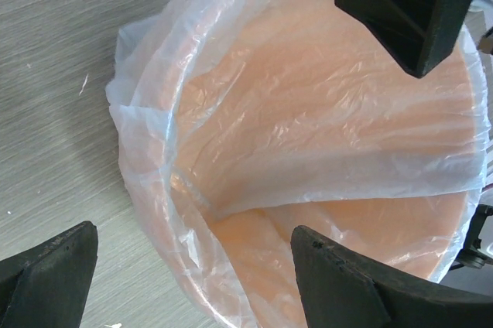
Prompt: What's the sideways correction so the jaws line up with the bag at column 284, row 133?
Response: 8.5 centimetres to the right

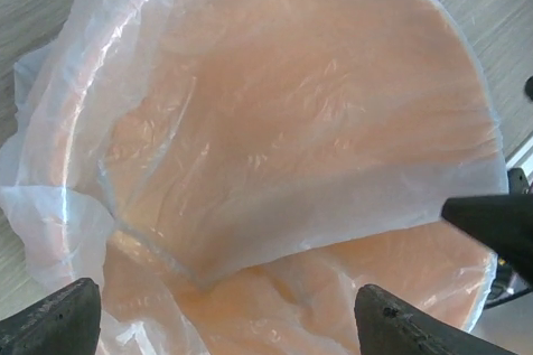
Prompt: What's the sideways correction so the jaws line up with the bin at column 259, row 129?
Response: 2.0 centimetres to the right

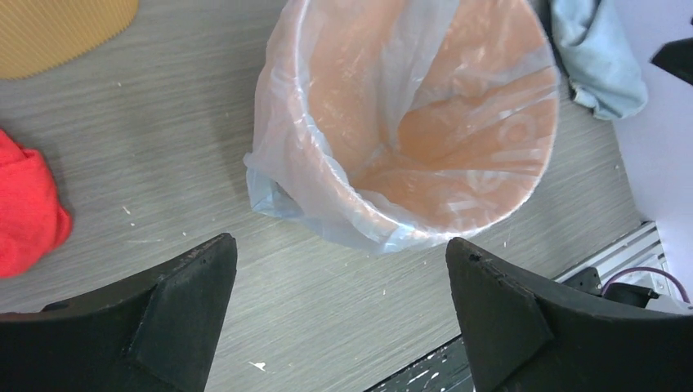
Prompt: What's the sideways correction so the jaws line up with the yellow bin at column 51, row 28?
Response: 26.9 centimetres to the left

